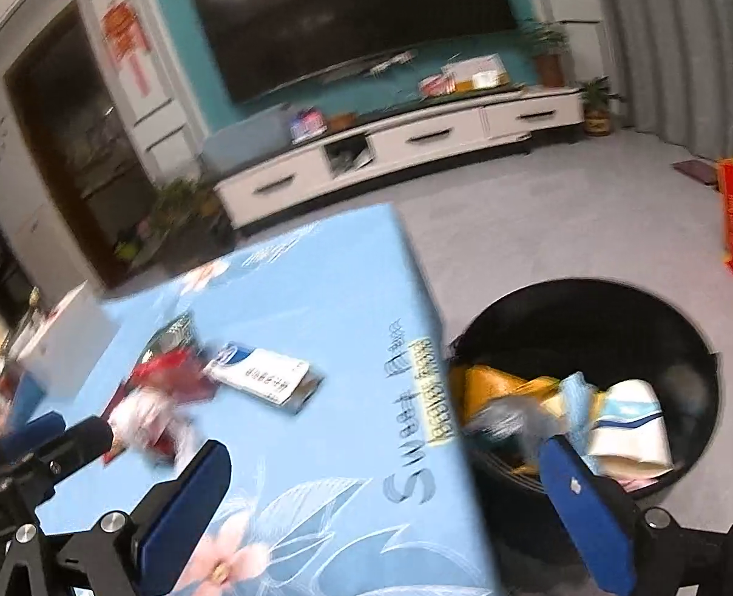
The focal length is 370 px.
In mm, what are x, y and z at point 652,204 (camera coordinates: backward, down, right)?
(-1115, -403, 1101)

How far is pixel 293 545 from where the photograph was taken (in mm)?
207

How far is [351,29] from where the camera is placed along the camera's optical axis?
5.372ft

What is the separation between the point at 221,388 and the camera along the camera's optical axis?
367 millimetres

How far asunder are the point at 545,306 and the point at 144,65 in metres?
2.453

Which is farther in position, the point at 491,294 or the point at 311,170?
the point at 311,170

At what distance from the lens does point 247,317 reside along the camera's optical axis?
46.2 cm

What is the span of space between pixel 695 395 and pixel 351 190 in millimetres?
1898

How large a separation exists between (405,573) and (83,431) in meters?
0.189

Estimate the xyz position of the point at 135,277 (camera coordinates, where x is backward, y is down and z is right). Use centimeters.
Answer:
(-252.1, -20.5, -180.9)

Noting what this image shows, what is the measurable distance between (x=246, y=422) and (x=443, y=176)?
5.841 ft

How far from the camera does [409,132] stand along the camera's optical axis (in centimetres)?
175.2

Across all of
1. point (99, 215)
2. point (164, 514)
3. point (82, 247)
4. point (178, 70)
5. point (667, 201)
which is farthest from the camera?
point (99, 215)

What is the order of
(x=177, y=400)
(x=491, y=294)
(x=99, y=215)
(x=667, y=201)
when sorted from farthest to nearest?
(x=99, y=215), (x=667, y=201), (x=491, y=294), (x=177, y=400)

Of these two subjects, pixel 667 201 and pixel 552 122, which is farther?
pixel 552 122

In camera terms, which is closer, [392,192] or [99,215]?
[392,192]

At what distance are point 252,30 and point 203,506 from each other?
2.233m

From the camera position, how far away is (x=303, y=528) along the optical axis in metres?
0.216

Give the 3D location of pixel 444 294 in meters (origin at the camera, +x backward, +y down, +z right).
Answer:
(-1.072, -0.011, 0.226)

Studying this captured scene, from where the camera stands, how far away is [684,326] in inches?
8.80

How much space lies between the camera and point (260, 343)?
40.9cm

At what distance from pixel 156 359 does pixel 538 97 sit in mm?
2061

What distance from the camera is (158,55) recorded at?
160.6cm
